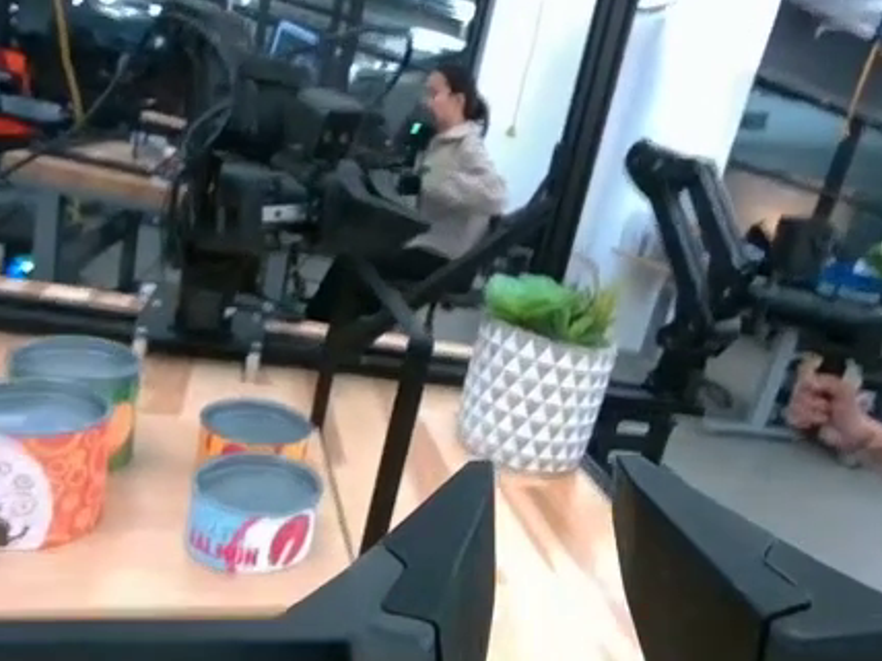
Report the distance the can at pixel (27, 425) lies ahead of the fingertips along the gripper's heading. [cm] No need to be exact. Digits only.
16

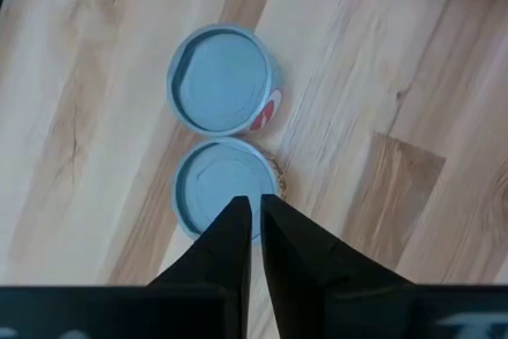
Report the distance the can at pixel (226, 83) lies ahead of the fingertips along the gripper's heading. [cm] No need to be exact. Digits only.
13

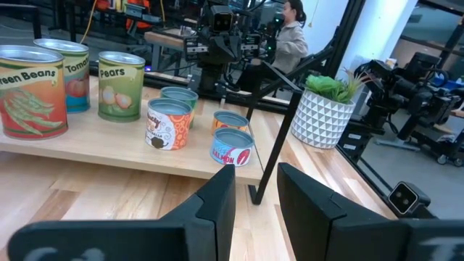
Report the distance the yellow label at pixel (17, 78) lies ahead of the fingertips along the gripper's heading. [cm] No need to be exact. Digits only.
16

